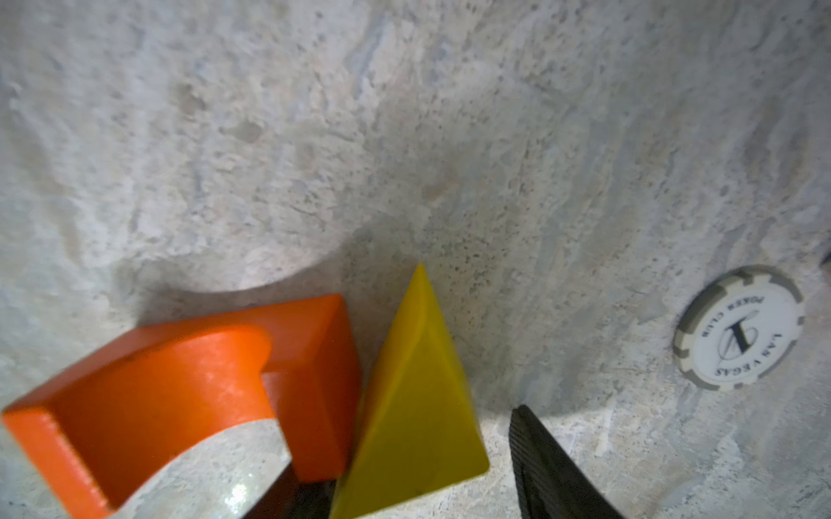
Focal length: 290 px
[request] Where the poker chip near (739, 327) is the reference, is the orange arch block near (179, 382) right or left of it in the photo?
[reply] left
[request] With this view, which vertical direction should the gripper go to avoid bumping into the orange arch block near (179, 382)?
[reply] down
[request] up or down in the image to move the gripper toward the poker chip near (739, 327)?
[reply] up
